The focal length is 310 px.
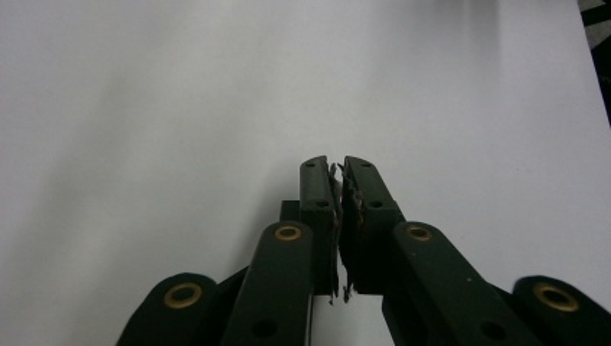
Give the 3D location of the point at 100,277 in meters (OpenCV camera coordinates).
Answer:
(-0.065, 0.033, 0.098)

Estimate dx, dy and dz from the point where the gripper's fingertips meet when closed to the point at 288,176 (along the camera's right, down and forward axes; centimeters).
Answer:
(-1.6, -0.6, 0.9)

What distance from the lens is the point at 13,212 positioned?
0.100 m

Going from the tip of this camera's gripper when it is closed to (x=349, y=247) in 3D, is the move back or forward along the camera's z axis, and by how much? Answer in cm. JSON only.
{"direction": "back", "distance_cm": 2.8}

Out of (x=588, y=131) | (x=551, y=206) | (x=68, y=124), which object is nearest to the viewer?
(x=68, y=124)

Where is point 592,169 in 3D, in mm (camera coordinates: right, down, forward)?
(140, -2, 151)

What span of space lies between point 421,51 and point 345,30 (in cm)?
4.1

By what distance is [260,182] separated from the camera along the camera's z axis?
0.119 meters

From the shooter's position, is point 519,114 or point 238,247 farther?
point 519,114

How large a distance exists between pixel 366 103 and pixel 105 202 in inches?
4.38

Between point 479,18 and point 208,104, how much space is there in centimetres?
16.3

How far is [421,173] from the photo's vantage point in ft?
0.437

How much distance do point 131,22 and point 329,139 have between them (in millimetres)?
102

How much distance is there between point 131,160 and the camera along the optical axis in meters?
0.113

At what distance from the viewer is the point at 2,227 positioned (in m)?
0.098

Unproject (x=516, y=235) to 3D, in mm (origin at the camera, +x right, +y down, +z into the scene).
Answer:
(88, 26, 130)

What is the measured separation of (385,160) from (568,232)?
0.283 ft

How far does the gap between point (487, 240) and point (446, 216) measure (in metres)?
0.019

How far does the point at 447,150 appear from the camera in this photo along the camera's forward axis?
14.0cm

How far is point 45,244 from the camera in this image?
98mm

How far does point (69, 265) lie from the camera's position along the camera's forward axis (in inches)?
3.82

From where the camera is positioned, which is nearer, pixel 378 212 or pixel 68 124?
pixel 378 212

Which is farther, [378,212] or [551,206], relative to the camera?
[551,206]

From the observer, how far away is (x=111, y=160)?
11.2 centimetres

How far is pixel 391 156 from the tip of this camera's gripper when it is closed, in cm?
3.7

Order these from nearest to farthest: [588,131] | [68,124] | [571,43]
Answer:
[68,124] → [588,131] → [571,43]

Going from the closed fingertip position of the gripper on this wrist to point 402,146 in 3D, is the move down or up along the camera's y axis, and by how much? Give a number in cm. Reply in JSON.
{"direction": "up", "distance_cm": 1.9}
